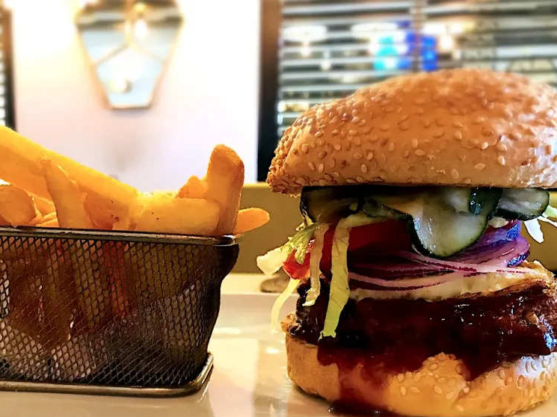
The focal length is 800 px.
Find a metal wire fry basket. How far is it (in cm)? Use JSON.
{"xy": [89, 308], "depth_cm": 29.5}
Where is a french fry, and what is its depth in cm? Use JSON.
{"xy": [27, 167], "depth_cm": 29.3}
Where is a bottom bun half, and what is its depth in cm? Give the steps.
Pixel: (427, 385)
Endpoints: (288, 374), (552, 391)
Span in pixels = √((552 - 288)² + (391 - 374)²) = 265 px
Actual span ≈ 9.1 cm
Depth = focal length × actual span / span in pixels = 800 × 9.1 / 265 = 27.5 cm
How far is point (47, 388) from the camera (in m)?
0.293
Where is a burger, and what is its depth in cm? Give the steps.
Pixel: (431, 246)
Endpoints: (410, 416), (455, 69)
Span in pixels = √((455 - 410)² + (416 - 69)²) = 350 px
Actual span ≈ 12.2 cm
Depth = focal length × actual span / span in pixels = 800 × 12.2 / 350 = 27.9 cm
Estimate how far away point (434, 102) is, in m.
0.272
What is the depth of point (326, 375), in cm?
28.8
